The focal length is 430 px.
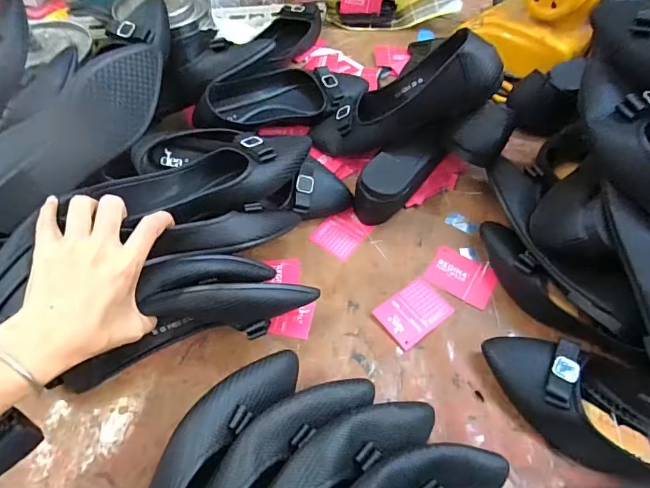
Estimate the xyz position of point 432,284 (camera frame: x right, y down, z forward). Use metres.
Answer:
(0.121, 0.045, 0.479)

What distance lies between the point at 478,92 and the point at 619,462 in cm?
37.3

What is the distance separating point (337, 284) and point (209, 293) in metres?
0.156

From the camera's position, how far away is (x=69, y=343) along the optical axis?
311 millimetres

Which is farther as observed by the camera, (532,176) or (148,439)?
(532,176)

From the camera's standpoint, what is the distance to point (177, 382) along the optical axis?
424mm

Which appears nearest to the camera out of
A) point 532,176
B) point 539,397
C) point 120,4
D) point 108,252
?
point 108,252

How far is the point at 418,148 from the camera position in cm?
54.6

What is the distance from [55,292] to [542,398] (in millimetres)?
411

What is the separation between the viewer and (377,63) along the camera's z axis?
705 mm

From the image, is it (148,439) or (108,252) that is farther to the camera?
(148,439)

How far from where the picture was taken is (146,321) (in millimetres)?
374

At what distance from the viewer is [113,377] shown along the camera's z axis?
431 millimetres

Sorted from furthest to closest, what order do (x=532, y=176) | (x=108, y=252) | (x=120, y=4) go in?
(x=120, y=4)
(x=532, y=176)
(x=108, y=252)

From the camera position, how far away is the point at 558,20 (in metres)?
0.627

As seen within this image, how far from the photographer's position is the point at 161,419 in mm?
405

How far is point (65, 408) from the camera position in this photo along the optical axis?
41.2 cm

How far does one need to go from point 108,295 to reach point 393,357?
27.1 cm

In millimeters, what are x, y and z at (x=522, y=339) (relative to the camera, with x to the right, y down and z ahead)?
(194, 94, 419)

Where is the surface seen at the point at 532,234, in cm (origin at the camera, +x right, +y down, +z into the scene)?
(21.2, -1.0, 43.7)

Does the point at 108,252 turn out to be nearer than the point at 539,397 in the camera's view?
Yes

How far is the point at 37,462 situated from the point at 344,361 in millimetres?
294

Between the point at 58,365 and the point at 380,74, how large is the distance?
0.597 m
